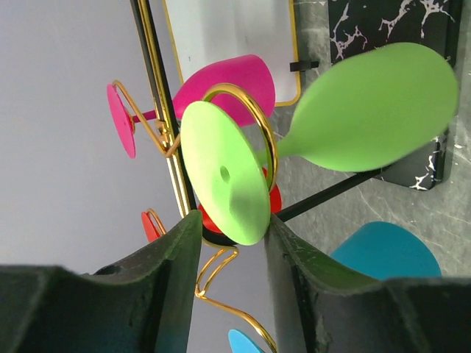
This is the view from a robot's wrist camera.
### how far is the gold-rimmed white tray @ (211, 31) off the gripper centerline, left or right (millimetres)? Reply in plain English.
The lateral offset of the gold-rimmed white tray @ (211, 31) from the gripper fingertips is 43 millimetres to the left.

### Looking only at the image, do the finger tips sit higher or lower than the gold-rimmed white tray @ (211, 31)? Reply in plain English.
The finger tips are lower in the image.

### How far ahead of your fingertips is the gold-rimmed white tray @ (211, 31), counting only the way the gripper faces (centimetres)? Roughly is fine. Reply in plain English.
The fingertips would draw even with the gold-rimmed white tray @ (211, 31) after a forward move of 39 centimetres.

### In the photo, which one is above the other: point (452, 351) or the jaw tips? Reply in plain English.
The jaw tips appear above point (452, 351) in the photo.

